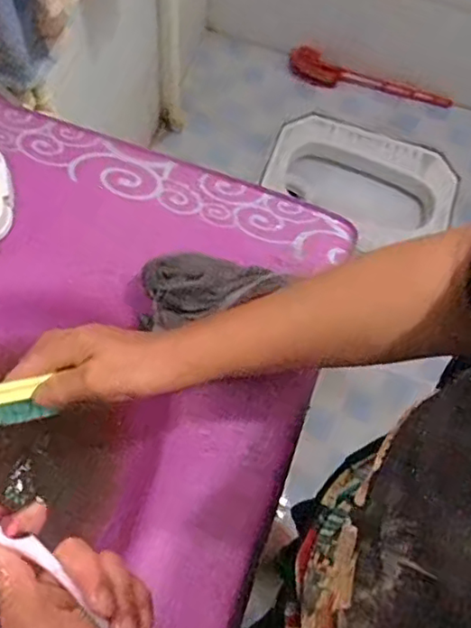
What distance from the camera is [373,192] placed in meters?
1.697

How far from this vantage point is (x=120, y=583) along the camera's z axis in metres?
0.353

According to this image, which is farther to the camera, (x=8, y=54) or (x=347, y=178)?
(x=347, y=178)

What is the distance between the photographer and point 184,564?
0.561m

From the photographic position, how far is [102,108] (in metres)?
1.469

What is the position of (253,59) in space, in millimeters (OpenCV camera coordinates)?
(44, -701, 1635)

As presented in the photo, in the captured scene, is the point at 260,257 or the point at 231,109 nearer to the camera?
the point at 260,257

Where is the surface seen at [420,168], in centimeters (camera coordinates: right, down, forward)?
(47.0, -38.2, 161.7)

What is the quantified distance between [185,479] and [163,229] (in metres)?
0.265

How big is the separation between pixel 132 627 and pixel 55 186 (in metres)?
0.478

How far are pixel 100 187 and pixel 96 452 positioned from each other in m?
0.290

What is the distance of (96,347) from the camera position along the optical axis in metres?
0.415

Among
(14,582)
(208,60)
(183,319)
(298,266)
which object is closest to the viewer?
(14,582)

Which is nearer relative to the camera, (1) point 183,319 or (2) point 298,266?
(1) point 183,319

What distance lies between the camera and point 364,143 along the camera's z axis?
163.9 centimetres

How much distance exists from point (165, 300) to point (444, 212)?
1.291 m

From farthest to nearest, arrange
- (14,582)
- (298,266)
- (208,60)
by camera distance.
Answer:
(208,60)
(298,266)
(14,582)

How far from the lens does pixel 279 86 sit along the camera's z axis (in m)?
1.641

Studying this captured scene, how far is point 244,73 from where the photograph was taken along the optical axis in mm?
1626

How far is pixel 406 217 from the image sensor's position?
171.5 cm

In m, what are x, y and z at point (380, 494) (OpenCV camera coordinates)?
(0.072, 0.092, 0.327)

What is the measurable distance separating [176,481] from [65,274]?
0.247m

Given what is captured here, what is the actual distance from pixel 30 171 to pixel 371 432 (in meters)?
0.986
